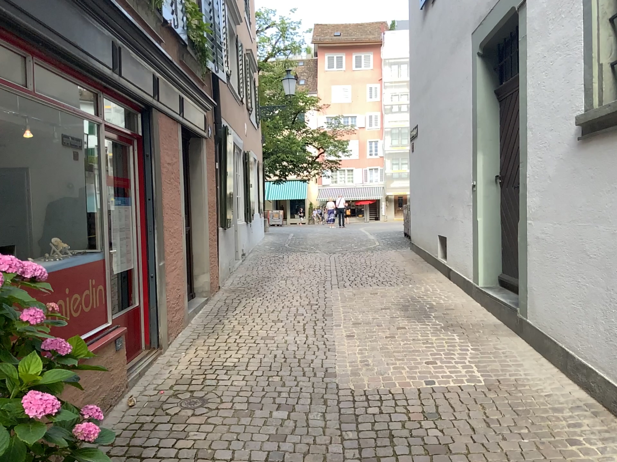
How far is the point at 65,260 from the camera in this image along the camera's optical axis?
3312 mm

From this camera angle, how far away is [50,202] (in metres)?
4.50

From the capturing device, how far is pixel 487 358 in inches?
161

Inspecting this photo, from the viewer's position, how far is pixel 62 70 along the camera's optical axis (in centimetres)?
299

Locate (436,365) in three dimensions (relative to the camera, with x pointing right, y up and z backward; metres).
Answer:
(1.04, -1.06, -4.02)

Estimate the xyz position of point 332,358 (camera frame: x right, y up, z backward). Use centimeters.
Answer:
(25, -107, -430)

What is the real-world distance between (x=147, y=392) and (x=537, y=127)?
12.0 feet

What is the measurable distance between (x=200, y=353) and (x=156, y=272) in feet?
2.67

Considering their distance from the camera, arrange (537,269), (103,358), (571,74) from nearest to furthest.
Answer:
(103,358)
(571,74)
(537,269)

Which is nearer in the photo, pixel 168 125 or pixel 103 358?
pixel 103 358

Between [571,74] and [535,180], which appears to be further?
[535,180]

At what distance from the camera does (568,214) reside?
3639mm

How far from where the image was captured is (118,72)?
365cm

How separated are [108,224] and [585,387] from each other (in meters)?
3.46

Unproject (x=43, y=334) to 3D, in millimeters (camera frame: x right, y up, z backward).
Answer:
(-852, -339, -1682)

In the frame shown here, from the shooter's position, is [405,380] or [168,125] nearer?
[405,380]

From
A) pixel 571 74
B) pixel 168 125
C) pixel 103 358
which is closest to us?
pixel 103 358

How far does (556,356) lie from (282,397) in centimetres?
210

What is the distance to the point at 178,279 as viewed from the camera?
4988 millimetres

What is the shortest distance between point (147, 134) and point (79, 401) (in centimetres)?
254

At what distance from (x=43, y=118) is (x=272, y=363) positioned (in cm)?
283

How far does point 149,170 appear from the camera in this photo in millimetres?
4430

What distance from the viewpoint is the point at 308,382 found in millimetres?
3787
